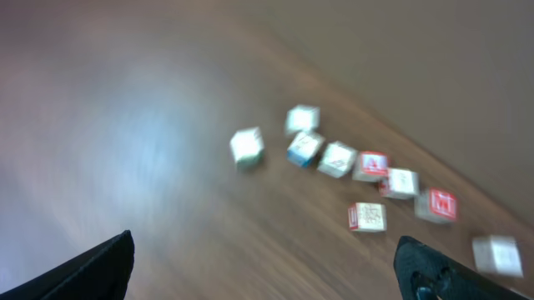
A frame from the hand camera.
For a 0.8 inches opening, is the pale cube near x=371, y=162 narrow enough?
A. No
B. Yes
A
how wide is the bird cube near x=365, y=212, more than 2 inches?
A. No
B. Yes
A
